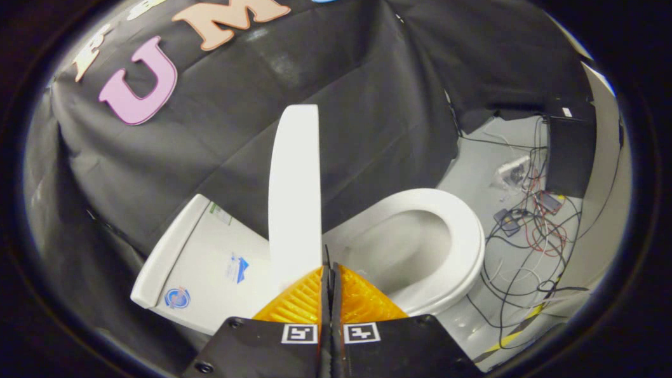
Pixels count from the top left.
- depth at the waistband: not in frame
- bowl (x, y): (404, 248)
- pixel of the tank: (201, 261)
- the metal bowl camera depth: metal bowl not visible
